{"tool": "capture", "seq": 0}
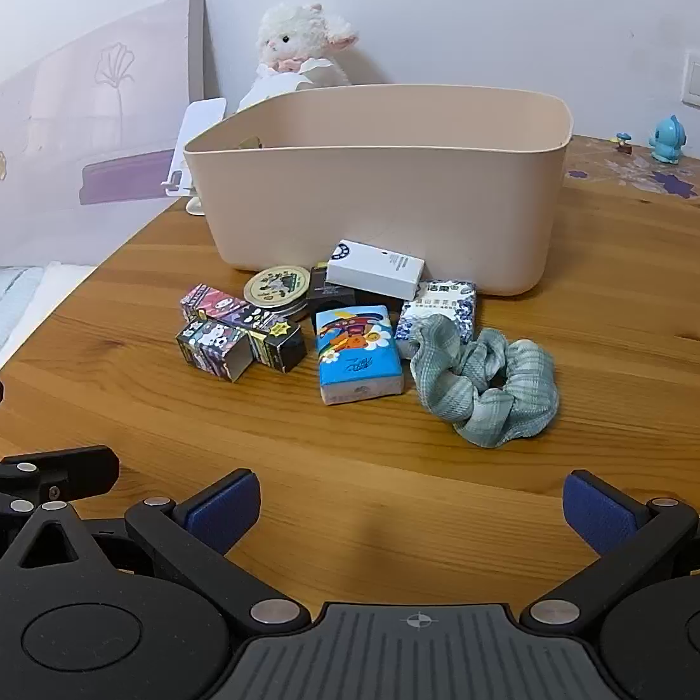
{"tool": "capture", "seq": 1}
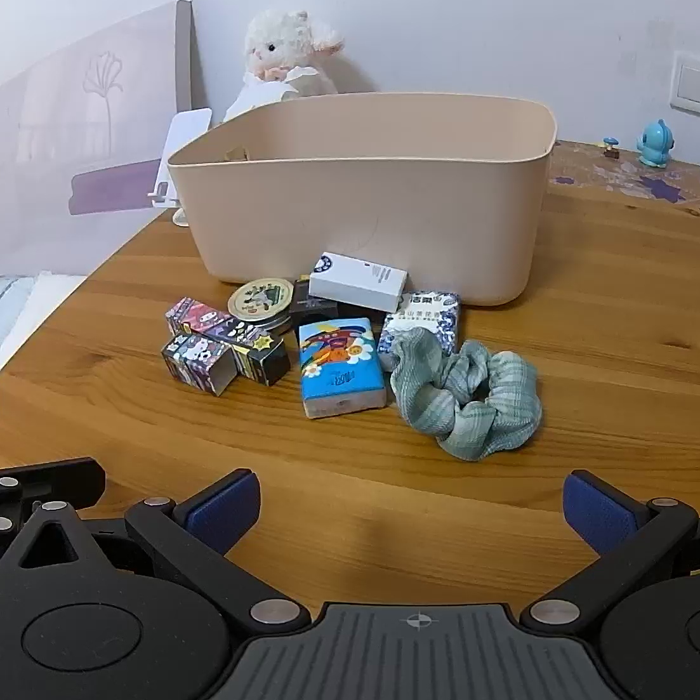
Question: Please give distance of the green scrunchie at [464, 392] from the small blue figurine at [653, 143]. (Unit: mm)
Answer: 542

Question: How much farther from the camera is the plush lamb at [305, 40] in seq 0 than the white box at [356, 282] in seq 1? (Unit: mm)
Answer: 238

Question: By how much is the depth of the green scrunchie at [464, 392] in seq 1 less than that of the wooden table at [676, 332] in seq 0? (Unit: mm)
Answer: 59

